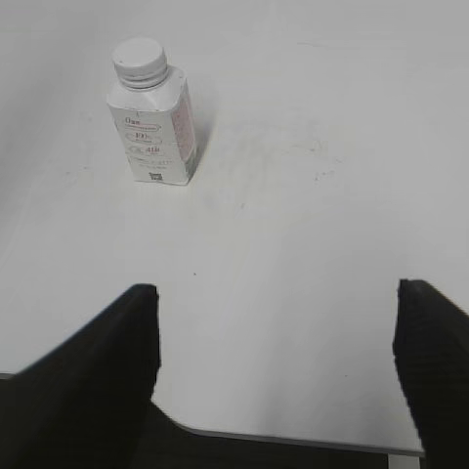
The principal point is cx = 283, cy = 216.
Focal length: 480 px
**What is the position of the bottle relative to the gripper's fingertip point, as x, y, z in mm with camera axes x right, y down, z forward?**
(-102, -112, 252)

